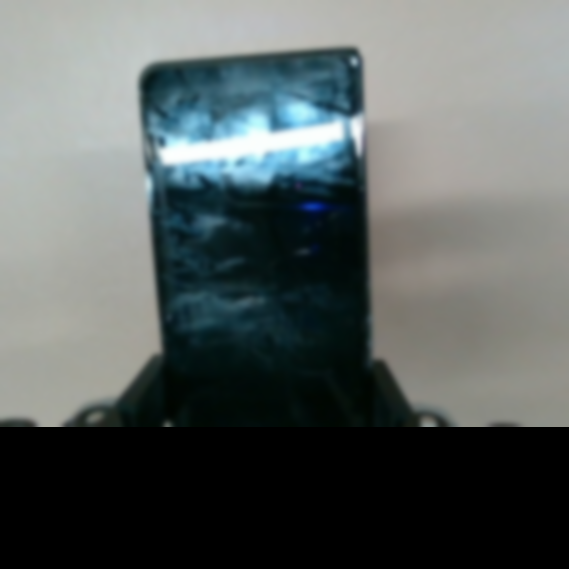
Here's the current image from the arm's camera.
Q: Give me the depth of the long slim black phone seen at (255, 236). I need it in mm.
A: 128
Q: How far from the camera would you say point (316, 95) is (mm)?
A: 123
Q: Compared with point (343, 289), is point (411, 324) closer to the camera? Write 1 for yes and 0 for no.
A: 0
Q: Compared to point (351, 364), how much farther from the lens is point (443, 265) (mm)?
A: 98
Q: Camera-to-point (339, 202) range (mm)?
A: 125
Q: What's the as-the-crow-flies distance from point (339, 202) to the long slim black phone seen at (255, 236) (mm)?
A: 28
